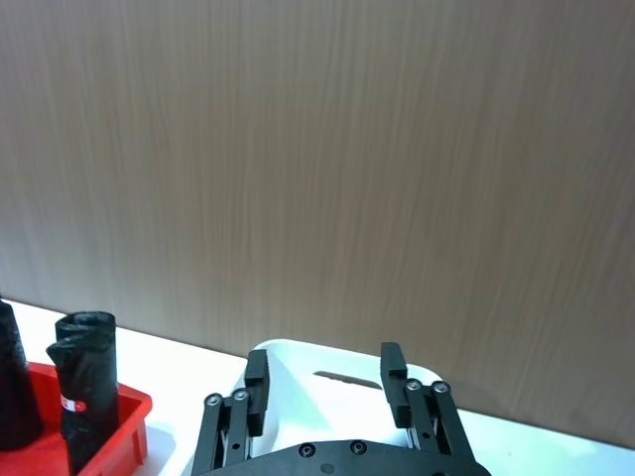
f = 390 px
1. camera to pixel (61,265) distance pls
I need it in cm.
57.3cm
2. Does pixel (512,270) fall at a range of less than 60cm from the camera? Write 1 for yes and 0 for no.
1
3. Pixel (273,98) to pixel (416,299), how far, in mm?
269mm
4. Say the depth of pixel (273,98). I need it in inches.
15.9in
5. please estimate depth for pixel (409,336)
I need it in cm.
46.2cm
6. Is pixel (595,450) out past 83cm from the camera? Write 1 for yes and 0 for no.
0
